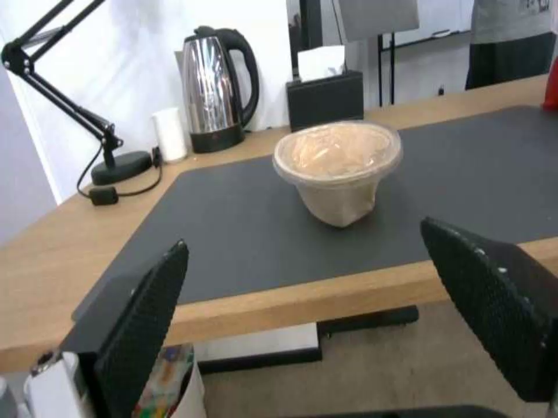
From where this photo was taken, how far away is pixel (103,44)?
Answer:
817 millimetres or so.
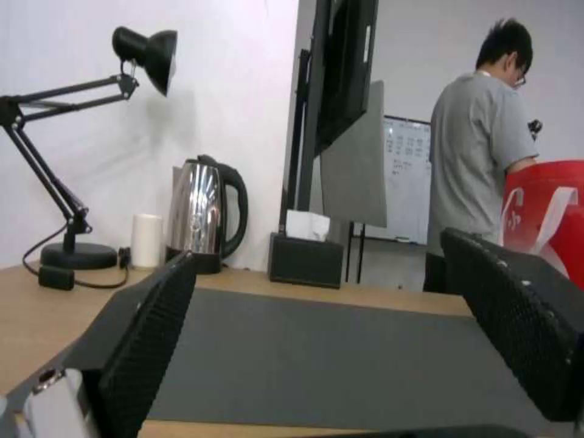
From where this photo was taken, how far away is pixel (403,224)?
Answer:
2727 millimetres or so.
